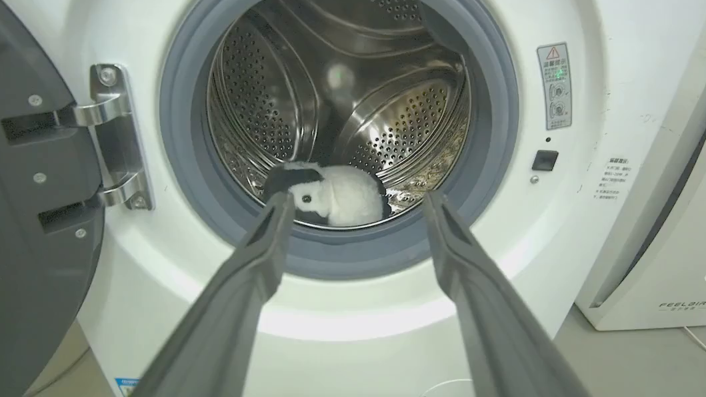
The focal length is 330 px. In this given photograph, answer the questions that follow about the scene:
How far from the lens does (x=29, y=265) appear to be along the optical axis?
25.7cm

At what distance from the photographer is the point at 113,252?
0.344m

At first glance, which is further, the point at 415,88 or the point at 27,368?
the point at 415,88

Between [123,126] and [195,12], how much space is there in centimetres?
12.3

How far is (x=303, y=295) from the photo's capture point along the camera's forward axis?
16.18 inches

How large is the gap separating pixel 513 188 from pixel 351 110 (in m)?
0.418

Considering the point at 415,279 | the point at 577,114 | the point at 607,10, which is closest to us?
the point at 607,10

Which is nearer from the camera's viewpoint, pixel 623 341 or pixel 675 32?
pixel 675 32

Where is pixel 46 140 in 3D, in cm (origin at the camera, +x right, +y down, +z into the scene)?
(-22.4, -4.3, 23.7)

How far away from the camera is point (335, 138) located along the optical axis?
708 mm

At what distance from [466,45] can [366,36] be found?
35.7 cm

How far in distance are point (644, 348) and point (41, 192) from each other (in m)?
1.054

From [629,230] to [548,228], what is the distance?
44.3 cm

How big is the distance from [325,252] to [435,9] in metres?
0.287

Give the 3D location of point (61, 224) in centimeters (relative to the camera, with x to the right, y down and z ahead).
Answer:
(-23.8, 2.1, 26.8)

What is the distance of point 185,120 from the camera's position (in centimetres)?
29.9

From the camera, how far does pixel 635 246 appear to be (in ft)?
2.056

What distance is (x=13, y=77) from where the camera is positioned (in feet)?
0.687

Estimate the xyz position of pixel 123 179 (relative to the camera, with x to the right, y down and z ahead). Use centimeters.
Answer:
(-21.5, -1.8, 31.0)

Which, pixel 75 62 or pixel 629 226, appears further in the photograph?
pixel 629 226

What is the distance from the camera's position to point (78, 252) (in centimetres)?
28.2

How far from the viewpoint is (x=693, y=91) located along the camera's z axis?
0.492m

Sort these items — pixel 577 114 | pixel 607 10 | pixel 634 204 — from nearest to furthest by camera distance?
pixel 607 10 < pixel 577 114 < pixel 634 204
